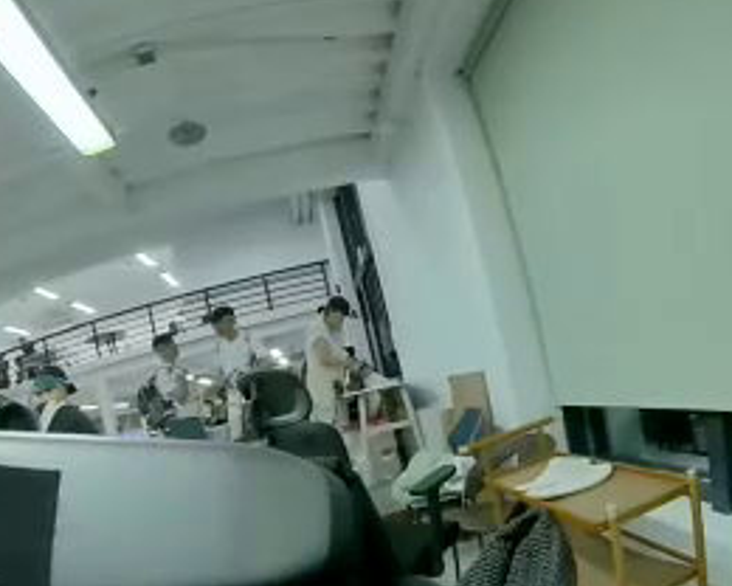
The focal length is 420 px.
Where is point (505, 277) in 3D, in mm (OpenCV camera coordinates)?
(656, -90, 2011)

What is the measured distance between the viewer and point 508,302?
1.98m

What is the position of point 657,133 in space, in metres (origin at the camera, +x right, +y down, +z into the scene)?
(0.835, -0.516, 1.142)

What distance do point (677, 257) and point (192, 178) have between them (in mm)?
2947

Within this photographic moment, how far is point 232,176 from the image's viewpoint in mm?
3088

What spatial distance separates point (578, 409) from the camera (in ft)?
6.19

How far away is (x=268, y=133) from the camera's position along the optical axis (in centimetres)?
294.3

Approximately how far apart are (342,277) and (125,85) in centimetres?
254.3

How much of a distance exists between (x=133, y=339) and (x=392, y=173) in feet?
9.78

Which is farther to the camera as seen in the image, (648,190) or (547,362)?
(547,362)

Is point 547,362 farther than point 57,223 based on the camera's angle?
No

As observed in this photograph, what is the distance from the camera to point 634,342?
4.408 feet

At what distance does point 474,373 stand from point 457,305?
39.7cm

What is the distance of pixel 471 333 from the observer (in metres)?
2.29

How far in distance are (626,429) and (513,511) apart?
3.021 feet

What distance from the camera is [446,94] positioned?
2241 millimetres

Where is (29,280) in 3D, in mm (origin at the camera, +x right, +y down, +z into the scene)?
(-2688, -256, 3048)

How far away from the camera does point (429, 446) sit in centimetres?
292.6

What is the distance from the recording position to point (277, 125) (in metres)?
2.87

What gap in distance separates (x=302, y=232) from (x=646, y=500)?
3.95 metres

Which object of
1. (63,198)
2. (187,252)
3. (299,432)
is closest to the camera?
(299,432)

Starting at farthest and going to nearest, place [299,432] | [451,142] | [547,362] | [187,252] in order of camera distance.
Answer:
[187,252]
[451,142]
[547,362]
[299,432]
